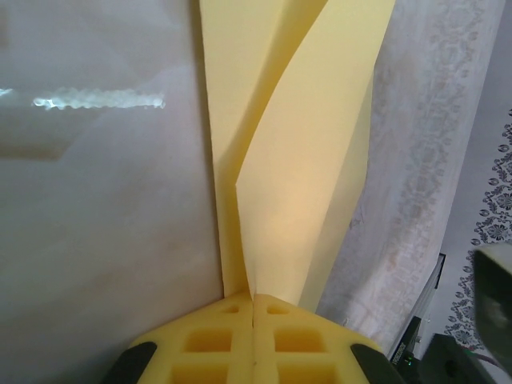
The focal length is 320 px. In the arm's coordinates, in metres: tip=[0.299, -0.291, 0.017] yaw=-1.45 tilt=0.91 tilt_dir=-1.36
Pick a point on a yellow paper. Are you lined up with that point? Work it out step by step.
Yellow paper: at (297, 160)
Going straight down, the gripper lands at: (241, 302)
Gap right in the picture ≈ 0.026 m
Gap up in the picture ≈ 0.040 m
Picture right, in the arm's axes = (cos(yaw), sin(yaw)) = (cos(-1.45), sin(-1.45)) = (0.121, -0.993)
Picture up, in the arm's axes = (-sin(yaw), cos(yaw)) = (0.993, 0.121)
Move = gap right · picture right + gap up · picture up = 0.026 · (0.121, -0.993) + 0.040 · (0.993, 0.121) = (0.043, -0.021) m
Target = tip + move = (0.299, -0.291) + (0.043, -0.021) = (0.342, -0.312) m
Distance to move = √(0.043² + (-0.021)²) = 0.048 m
Lined up (within 0.02 m)? 0.048 ≥ 0.02, so no
